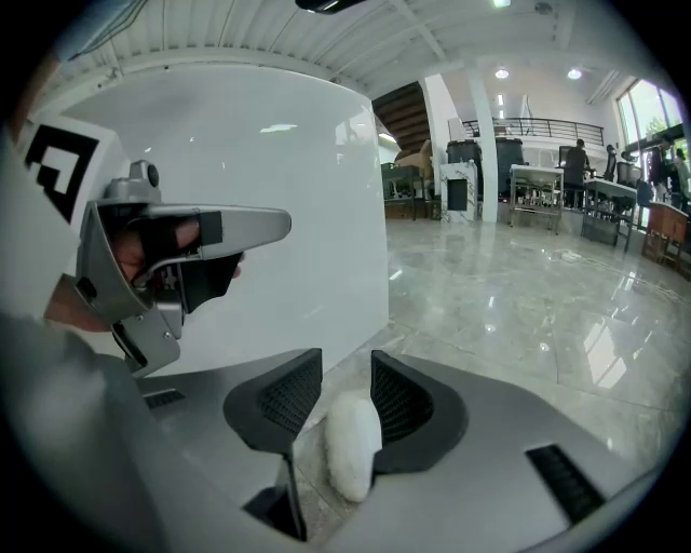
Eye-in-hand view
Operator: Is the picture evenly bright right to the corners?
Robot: No, the corners fade to black around the rounded fisheye view.
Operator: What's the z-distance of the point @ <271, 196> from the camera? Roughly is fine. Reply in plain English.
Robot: The point @ <271, 196> lies at roughly 195 mm from the camera.
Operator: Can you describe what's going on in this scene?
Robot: A gripper with dark, textured jaw tips is positioned around a white, fuzzy-looking object, while a hand on the left holds another grey gripper-like device in front of a glossy white surface. Behind them is a large, bright room with a shiny tiled floor, work tables and a few people near the windows.
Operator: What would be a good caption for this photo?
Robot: A wide-angle gripper's view of a soft white object in a bright, open workspace.
